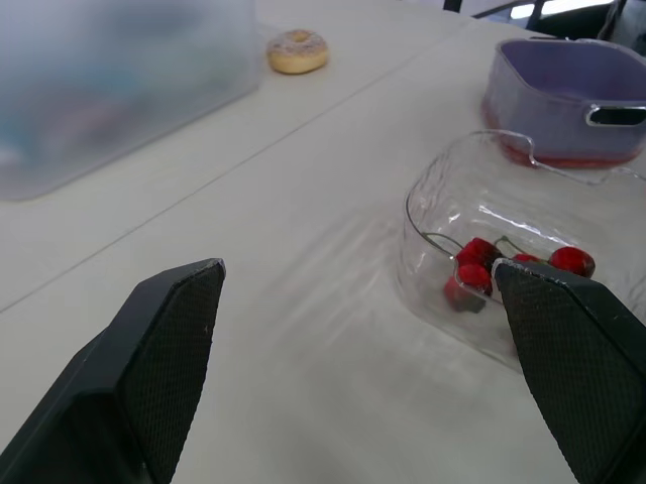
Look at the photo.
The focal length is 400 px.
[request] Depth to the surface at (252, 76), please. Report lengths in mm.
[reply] Around 493 millimeters.
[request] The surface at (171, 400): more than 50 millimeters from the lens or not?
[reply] yes
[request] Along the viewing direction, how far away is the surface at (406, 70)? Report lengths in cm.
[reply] About 54.8 centimeters.
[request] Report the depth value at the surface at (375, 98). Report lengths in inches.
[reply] Roughly 19.3 inches.
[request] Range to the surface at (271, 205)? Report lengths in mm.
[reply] About 348 millimeters.
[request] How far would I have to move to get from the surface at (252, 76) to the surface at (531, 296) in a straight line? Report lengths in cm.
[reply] Best guess: 48.2 centimeters.
